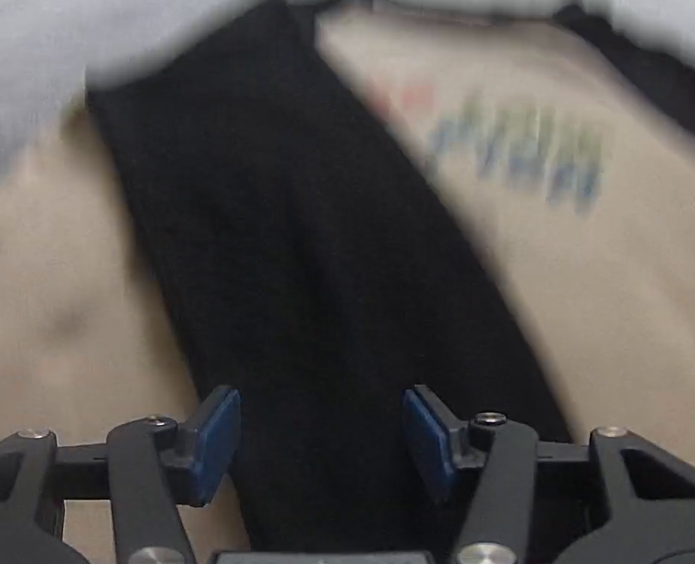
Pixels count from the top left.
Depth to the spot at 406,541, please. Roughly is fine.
It's 14 centimetres away.
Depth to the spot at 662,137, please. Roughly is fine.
It's 25 centimetres away.
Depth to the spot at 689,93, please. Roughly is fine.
It's 27 centimetres away.
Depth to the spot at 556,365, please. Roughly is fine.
It's 18 centimetres away.
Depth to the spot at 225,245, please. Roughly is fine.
It's 21 centimetres away.
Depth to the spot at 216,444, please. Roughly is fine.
It's 10 centimetres away.
